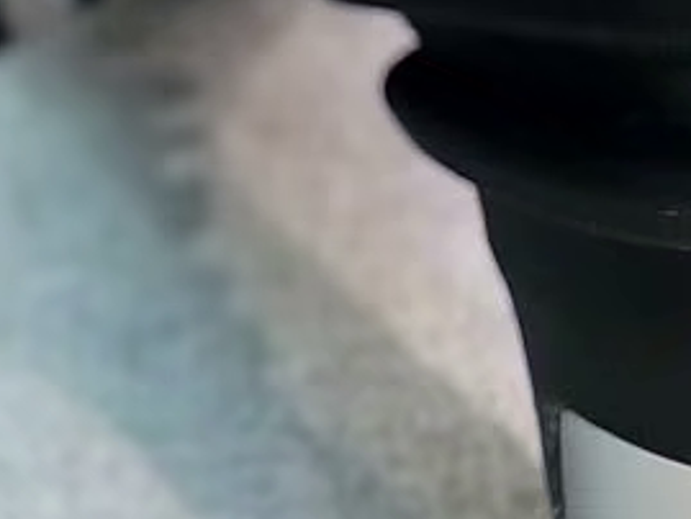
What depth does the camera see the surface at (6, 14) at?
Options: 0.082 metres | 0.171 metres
0.171 metres
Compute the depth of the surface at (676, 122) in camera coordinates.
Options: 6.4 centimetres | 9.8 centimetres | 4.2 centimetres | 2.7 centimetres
6.4 centimetres
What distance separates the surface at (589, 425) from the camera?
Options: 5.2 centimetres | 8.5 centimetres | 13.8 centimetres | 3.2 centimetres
8.5 centimetres
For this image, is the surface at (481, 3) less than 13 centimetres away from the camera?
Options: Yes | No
Yes
